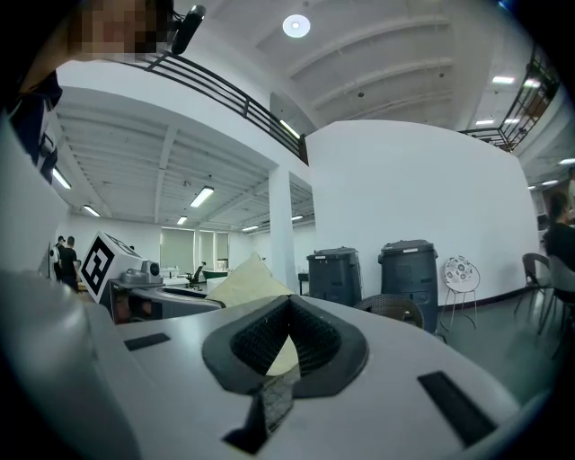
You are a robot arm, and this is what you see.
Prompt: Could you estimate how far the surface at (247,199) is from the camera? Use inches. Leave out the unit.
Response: 125.8

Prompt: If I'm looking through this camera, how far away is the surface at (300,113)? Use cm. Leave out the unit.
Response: 343.4

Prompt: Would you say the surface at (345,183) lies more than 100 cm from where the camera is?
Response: yes

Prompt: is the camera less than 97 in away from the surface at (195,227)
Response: no

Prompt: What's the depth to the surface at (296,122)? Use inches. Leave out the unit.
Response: 187.9

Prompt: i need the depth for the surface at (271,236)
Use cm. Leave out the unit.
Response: 187.6

